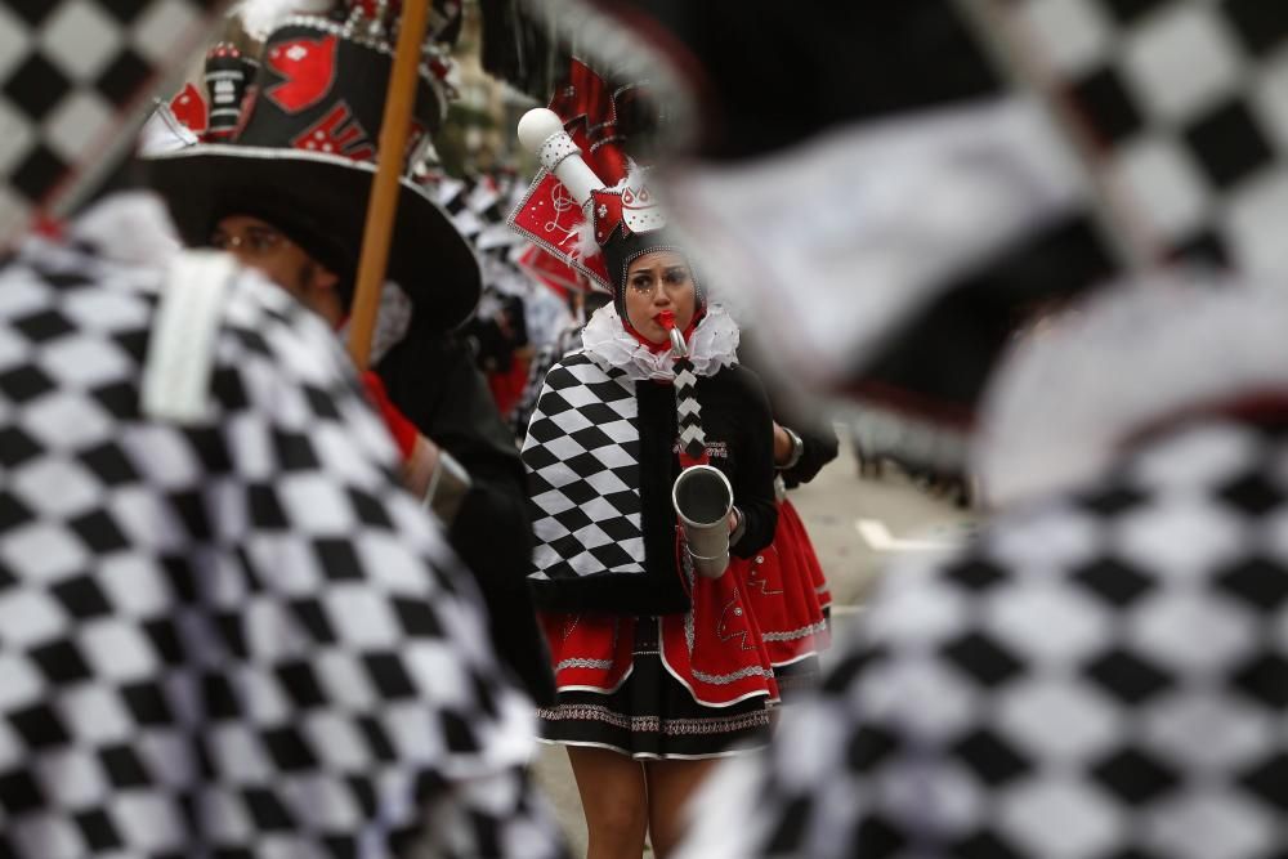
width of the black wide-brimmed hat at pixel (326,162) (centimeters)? about 45.8 cm
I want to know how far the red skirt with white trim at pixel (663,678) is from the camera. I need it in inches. about 192.1 in
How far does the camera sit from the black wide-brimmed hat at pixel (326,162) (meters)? about 3.658 m
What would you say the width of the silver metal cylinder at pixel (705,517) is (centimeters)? about 10.0 cm
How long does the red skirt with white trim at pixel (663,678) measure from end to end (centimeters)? about 46.4 cm
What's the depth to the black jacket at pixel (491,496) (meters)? about 3.735 m
